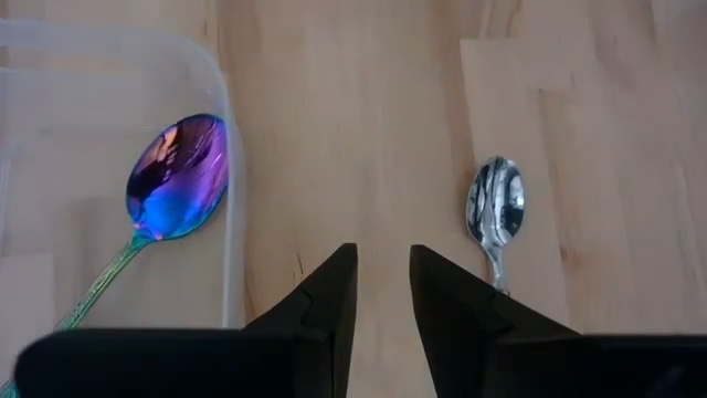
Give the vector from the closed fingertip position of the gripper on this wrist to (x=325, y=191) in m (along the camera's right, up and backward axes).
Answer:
(-0.027, 0.025, -0.087)

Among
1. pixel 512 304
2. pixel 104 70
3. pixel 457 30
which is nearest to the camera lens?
pixel 512 304

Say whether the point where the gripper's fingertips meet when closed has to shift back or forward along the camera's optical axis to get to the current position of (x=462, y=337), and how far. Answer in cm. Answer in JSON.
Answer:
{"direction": "back", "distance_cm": 4.0}

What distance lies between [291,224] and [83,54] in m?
0.144

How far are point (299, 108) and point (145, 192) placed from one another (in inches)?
3.52

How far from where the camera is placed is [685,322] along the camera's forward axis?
21.5cm

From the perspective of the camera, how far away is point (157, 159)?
0.164 meters

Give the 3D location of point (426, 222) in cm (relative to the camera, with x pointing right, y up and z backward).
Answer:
(4.0, -1.1, -20.2)

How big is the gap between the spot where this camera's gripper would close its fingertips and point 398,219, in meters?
0.092

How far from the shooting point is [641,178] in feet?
0.729

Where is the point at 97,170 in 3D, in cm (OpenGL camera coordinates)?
(-13.4, 1.7, -18.3)

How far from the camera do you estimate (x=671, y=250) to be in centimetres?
21.9

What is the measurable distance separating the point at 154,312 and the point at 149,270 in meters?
0.021

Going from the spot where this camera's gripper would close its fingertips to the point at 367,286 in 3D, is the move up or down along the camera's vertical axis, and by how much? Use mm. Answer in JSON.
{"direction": "down", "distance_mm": 26}

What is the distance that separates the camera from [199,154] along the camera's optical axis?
0.542 feet

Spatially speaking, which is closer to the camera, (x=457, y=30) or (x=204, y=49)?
(x=204, y=49)

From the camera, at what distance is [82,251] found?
178 millimetres

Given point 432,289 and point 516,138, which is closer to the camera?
point 432,289

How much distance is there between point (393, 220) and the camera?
0.200 meters

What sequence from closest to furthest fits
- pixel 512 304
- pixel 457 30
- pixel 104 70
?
pixel 512 304, pixel 104 70, pixel 457 30

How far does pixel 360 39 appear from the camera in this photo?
0.688ft

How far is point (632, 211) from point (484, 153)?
0.333 feet

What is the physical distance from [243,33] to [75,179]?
4.63 inches

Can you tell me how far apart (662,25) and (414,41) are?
173 mm

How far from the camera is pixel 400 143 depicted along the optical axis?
0.674ft

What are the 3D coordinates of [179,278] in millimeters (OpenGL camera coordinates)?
(-90, -38, -182)

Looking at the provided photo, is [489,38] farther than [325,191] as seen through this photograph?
Yes
